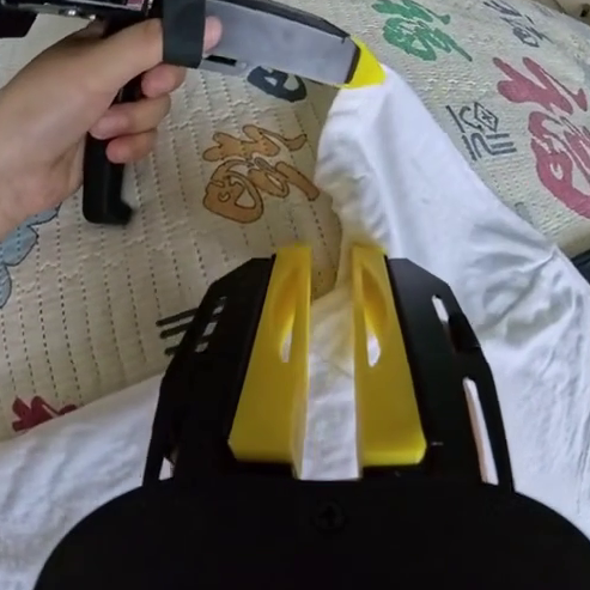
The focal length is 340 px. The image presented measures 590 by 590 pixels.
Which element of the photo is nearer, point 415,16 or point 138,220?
point 138,220

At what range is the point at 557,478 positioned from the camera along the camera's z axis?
0.34 meters

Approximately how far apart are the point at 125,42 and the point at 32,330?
0.946ft

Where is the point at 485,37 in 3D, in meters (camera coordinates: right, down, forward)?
(0.423, -0.578, 0.552)

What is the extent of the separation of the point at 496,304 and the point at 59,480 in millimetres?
514

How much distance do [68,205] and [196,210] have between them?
0.497 feet

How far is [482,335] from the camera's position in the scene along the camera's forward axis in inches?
13.92

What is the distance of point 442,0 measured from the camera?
0.56m

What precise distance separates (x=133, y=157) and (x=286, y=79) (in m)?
0.25

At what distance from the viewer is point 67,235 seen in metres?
0.33

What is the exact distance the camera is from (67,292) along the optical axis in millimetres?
317

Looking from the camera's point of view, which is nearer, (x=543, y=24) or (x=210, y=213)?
(x=210, y=213)

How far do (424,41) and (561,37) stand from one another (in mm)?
702

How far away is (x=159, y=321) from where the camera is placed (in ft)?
1.07

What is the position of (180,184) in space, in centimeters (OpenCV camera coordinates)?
(-13.0, -11.9, 35.8)

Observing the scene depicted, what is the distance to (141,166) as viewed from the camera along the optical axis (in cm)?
35.3

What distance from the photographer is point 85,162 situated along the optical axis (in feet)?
0.89

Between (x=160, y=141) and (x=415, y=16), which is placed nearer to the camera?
(x=160, y=141)

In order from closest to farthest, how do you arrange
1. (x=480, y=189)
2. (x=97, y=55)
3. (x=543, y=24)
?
(x=97, y=55), (x=480, y=189), (x=543, y=24)

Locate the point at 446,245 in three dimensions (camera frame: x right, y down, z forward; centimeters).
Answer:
(18.1, -5.6, 37.8)

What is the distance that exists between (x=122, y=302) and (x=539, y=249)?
536mm

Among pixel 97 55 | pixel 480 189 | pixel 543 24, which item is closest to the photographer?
pixel 97 55

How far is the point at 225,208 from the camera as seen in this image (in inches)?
14.13
